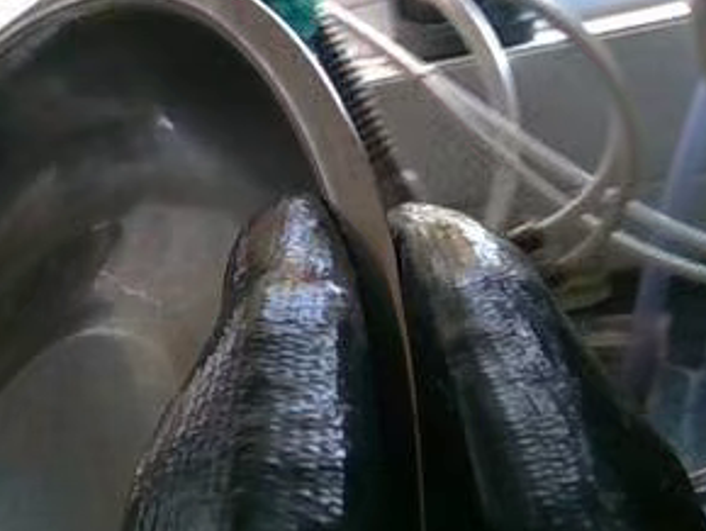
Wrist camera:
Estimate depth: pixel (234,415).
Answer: 64 millimetres
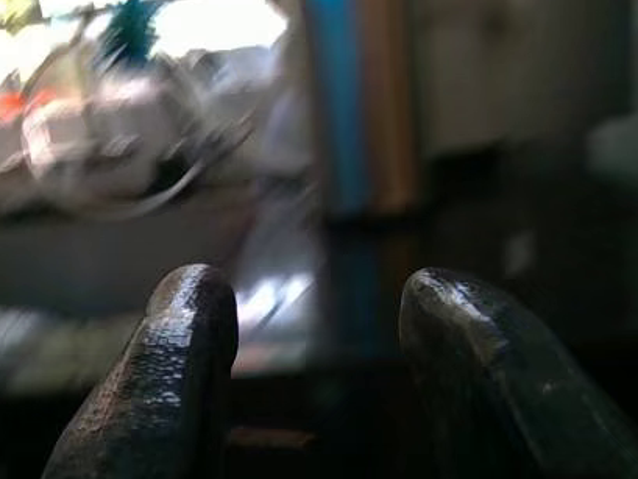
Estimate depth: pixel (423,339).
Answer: 93 millimetres
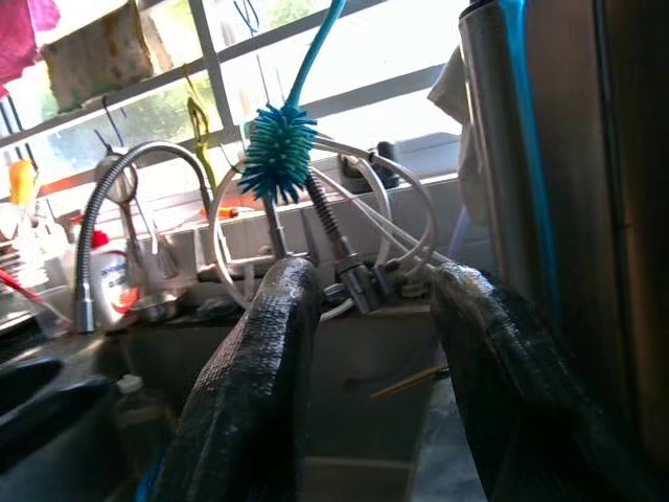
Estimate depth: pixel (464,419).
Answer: 85 millimetres
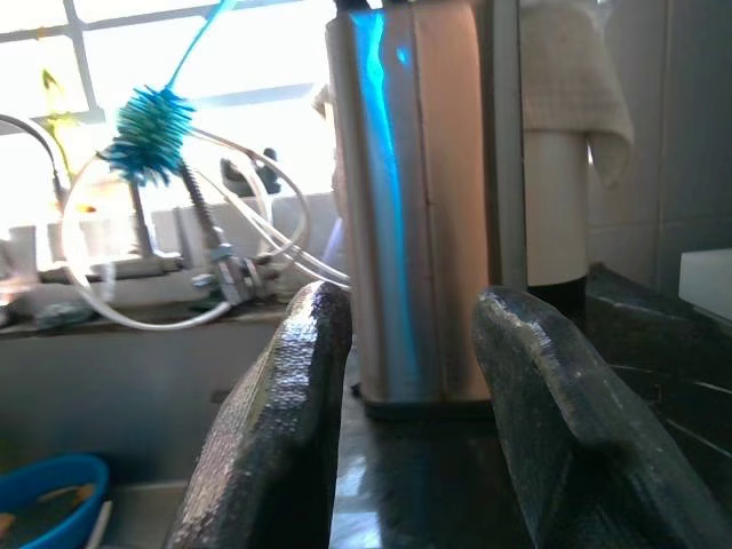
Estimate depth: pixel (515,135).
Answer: 249 millimetres
